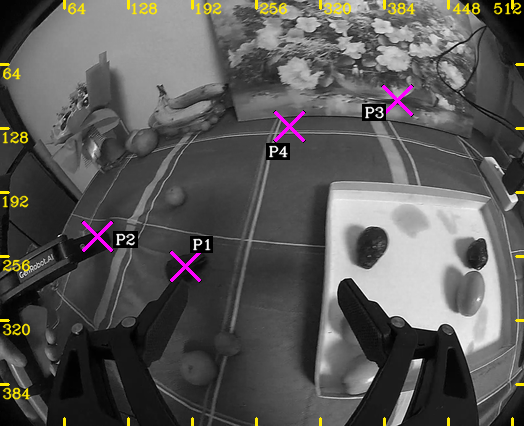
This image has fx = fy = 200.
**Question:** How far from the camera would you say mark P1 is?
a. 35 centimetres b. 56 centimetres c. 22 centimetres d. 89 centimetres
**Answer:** c.

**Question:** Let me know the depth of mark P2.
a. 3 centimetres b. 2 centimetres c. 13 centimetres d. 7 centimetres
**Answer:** c.

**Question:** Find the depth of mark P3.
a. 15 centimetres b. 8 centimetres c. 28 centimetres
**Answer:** c.

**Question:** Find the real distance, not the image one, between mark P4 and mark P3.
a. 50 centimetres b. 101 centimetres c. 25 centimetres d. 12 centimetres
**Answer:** c.

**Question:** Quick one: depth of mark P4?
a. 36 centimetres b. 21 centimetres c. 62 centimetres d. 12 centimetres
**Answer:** a.

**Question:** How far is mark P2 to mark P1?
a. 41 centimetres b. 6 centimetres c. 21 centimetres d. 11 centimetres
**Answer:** d.

